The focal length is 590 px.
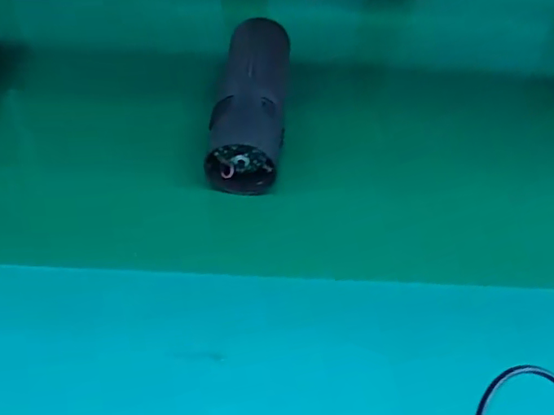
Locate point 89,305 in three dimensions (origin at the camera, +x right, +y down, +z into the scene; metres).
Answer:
(-0.124, 0.065, 0.387)

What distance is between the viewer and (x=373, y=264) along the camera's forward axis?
0.742 metres

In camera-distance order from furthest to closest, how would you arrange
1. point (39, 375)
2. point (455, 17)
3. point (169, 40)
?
1. point (455, 17)
2. point (169, 40)
3. point (39, 375)

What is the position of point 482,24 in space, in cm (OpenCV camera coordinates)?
(24.9, -22.2, 70.8)

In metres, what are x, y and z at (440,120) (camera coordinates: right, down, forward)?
(0.209, -0.112, 0.750)

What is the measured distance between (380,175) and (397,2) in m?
0.212

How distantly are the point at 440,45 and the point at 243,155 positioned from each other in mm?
394

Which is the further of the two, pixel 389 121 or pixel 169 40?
pixel 389 121

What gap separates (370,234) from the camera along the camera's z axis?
75.0cm

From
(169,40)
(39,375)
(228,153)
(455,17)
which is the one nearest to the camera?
(39,375)

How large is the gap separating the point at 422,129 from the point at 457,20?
137 millimetres

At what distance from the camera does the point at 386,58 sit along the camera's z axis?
28.36 inches

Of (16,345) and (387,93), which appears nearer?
(16,345)

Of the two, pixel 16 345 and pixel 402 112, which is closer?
pixel 16 345

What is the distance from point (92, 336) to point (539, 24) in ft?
2.057

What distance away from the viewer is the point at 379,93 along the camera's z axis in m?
0.732

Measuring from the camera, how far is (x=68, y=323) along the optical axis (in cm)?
37.6

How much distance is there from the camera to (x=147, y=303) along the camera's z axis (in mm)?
391

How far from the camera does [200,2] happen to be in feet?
2.114

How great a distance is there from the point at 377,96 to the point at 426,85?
0.064m

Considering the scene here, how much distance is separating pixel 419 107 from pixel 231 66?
340 mm

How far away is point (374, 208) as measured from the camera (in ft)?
2.454

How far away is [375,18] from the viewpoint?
27.86 inches
